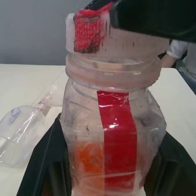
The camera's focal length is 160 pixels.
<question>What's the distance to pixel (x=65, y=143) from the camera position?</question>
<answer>The estimated depth of pixel (x=65, y=143) from the camera is 2.5 in.</answer>
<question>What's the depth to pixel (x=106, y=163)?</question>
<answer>The scene depth at pixel (x=106, y=163) is 2.3 in.</answer>
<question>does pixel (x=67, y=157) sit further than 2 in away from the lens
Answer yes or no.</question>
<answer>Yes</answer>
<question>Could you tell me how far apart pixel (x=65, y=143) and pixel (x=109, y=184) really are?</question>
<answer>The real-world distance between pixel (x=65, y=143) and pixel (x=109, y=184) is approximately 0.9 in.</answer>
